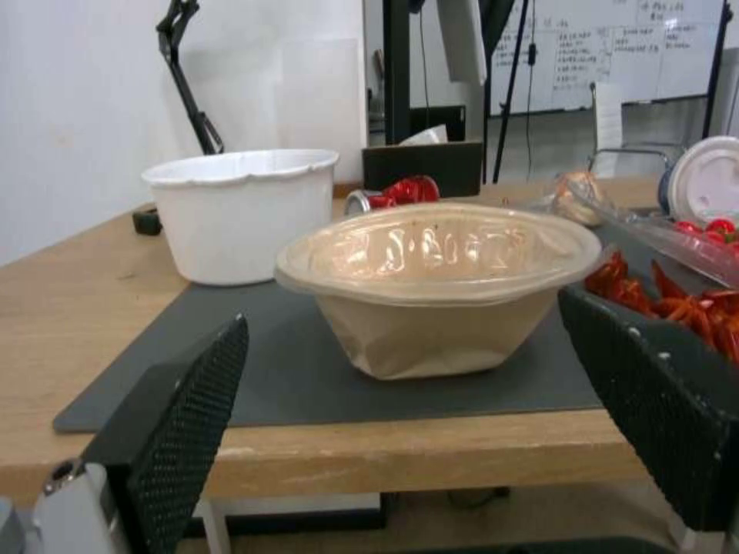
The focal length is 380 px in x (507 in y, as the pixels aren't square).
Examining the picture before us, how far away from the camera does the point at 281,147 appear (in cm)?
79.4

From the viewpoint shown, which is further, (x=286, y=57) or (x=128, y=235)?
(x=286, y=57)

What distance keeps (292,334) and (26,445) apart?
17.8 cm

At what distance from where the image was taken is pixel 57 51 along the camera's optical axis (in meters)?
0.742

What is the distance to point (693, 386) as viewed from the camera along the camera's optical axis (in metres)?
0.072

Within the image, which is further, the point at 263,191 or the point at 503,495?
the point at 503,495

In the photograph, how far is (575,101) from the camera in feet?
8.124

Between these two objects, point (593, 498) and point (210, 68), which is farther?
point (593, 498)

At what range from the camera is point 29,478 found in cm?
21.8

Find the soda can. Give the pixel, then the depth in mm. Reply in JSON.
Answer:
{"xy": [392, 193], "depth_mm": 530}

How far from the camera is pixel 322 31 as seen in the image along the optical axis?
74.0 cm

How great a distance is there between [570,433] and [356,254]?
17.2cm

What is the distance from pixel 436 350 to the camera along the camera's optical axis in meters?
0.233

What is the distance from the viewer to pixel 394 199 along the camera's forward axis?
487 millimetres

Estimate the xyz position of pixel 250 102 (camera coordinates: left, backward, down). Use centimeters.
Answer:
(24.6, -77.6, -27.6)

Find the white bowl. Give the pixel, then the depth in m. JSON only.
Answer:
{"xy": [242, 211], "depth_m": 0.372}

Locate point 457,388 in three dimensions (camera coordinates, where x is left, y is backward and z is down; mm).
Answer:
(-59, -249, 54)

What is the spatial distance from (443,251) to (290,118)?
552mm

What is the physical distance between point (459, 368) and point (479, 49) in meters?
1.206
